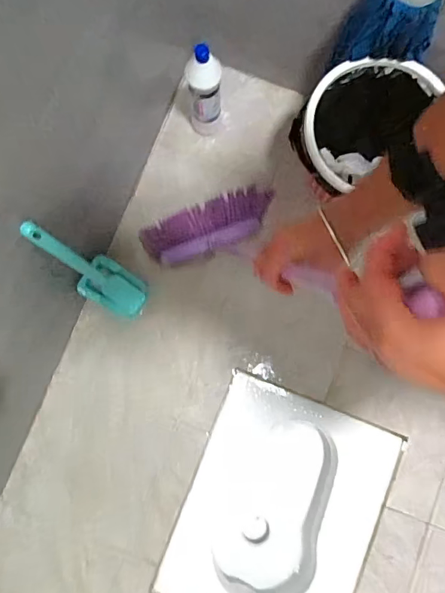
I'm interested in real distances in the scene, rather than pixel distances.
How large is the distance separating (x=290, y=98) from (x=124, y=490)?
3.368ft

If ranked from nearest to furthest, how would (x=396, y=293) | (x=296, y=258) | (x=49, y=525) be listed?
1. (x=396, y=293)
2. (x=296, y=258)
3. (x=49, y=525)

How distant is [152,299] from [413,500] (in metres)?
0.766

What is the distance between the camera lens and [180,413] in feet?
3.394

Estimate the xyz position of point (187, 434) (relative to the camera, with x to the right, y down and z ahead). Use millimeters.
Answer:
(-82, 324, 1030)

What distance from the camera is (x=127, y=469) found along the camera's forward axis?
1027mm

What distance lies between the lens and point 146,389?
1.036 m

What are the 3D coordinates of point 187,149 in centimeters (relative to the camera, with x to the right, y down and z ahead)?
(-8.7, -36.6, 109.0)

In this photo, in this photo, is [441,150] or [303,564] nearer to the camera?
[441,150]

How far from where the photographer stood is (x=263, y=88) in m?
1.065

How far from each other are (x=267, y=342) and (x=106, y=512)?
0.546 m

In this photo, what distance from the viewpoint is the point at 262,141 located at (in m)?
1.099

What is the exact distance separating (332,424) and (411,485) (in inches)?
8.94

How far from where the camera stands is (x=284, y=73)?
40.97 inches

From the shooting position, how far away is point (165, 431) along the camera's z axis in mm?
1033

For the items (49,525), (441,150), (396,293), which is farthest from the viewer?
(49,525)

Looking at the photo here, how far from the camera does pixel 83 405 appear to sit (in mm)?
1032

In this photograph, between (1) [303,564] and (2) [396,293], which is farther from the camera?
(1) [303,564]

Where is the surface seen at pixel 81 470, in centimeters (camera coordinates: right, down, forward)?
(-32.8, 40.7, 102.3)

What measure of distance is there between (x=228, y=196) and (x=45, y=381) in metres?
0.598

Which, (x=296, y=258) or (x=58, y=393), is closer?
(x=296, y=258)

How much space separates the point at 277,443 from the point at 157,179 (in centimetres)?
78.6

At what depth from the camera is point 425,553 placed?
1.007 metres
